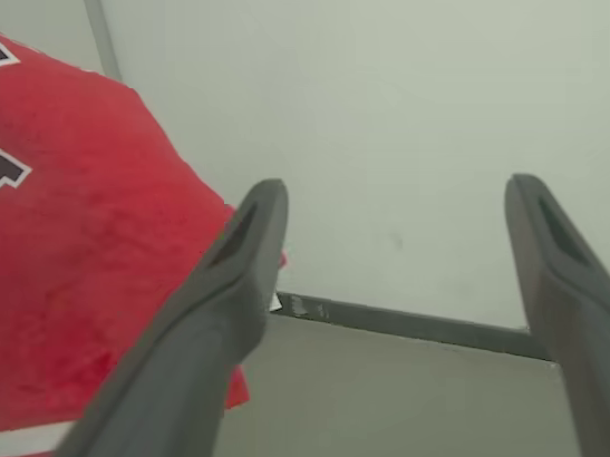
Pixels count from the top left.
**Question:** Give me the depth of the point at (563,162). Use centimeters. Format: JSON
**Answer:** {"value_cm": 69.0}

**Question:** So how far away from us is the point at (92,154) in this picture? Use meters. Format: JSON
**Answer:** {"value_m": 0.207}

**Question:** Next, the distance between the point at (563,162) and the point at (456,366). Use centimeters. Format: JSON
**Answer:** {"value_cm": 36.9}

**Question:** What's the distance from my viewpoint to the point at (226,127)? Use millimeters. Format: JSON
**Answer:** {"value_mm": 938}

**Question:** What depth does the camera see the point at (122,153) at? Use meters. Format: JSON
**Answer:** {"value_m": 0.212}

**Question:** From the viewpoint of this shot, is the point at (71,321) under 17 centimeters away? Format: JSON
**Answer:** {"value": false}

